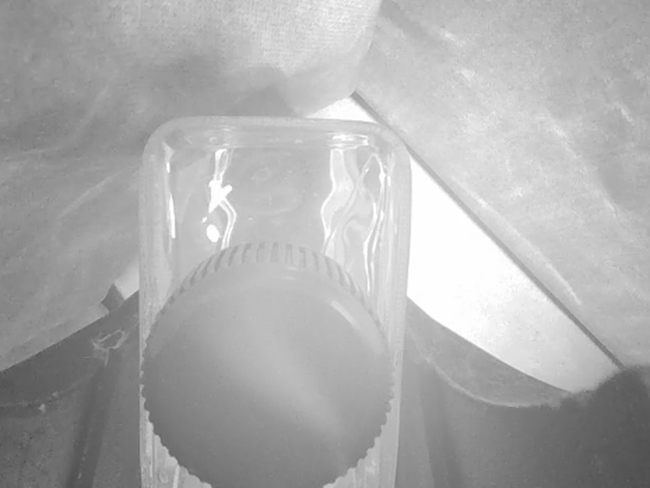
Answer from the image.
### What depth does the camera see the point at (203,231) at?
~3.8 inches

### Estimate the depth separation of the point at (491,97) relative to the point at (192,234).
~3.0 inches

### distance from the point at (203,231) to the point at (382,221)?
~1.3 inches

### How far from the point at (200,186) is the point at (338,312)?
~1.4 inches

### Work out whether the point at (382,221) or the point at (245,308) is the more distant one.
The point at (382,221)

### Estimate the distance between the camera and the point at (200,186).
~3.8 inches

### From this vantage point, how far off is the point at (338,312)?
~3.2 inches

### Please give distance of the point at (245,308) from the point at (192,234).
~1.0 inches

